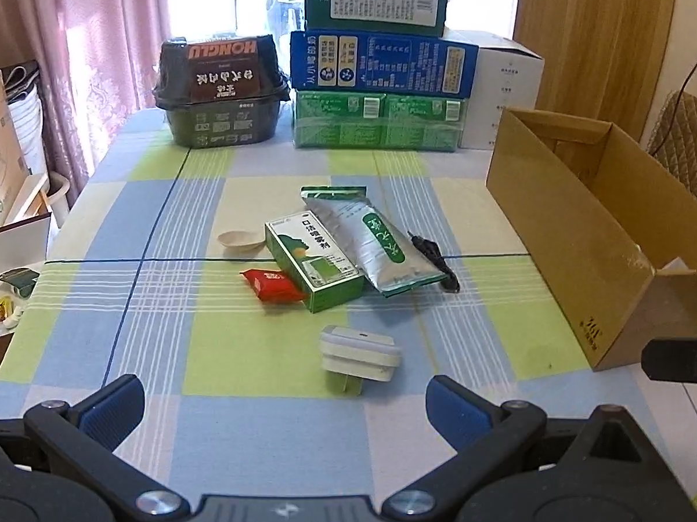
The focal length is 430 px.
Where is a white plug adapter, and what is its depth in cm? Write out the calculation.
Pixel: (360, 356)
Opposite edges: (319, 345), (400, 362)
Size in the image = sqrt((400 - 319)^2 + (362 - 345)^2) = 83 px
Real size ≈ 6.1 cm
Distance = focal length * real size / size in the image = 430 * 6.1 / 83 = 31.6 cm
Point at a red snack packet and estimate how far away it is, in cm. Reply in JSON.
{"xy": [272, 284], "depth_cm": 40.3}
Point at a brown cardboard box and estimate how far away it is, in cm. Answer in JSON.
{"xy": [603, 229], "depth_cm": 32.0}
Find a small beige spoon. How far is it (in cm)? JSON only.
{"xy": [241, 240], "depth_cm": 46.7}
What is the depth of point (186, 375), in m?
0.355
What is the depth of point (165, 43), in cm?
54.8
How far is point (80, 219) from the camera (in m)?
0.521
